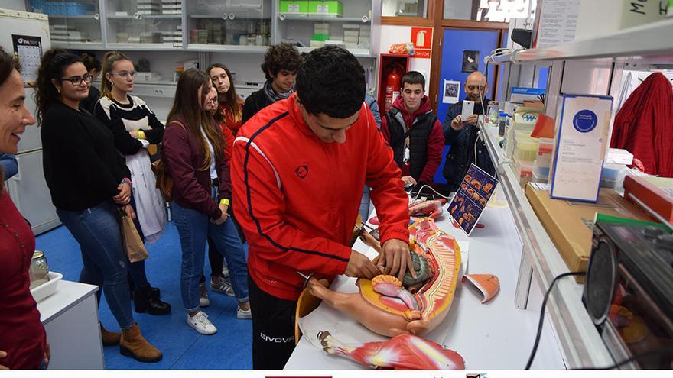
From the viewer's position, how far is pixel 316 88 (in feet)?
4.21

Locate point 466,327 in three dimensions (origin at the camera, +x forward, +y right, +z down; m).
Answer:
(1.46, 0.41, 0.44)

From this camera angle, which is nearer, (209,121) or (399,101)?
(209,121)

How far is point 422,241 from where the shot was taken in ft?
6.27

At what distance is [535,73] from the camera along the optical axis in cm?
368

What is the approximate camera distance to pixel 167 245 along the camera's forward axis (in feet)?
14.4

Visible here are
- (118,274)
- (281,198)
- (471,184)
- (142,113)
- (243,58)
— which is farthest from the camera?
(243,58)

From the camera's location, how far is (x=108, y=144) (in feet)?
8.47

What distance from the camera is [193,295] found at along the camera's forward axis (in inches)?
118

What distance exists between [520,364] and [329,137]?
2.84 ft

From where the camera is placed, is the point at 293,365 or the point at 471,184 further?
the point at 471,184

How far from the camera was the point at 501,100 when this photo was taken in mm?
3410

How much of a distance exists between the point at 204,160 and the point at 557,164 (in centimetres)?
214

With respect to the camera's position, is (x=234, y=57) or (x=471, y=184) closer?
(x=471, y=184)

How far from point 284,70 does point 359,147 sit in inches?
66.4

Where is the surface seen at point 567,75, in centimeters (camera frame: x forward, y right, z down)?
(178, 90, -44)

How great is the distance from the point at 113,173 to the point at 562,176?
2379 millimetres

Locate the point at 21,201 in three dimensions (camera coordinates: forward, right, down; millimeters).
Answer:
(4465, -3078, 127)

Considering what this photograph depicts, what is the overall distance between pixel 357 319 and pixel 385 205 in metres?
0.50

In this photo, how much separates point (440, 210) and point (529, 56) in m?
1.31

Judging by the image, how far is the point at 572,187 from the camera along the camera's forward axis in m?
1.22

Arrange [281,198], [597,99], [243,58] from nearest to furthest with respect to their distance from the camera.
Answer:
[597,99]
[281,198]
[243,58]

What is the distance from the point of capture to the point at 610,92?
179 centimetres
